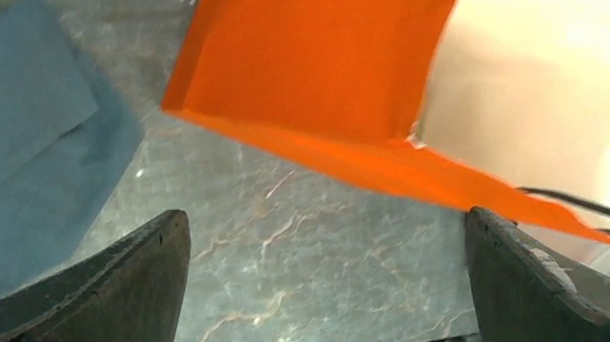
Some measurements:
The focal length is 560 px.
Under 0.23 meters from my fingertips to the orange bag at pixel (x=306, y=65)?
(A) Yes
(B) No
(A)
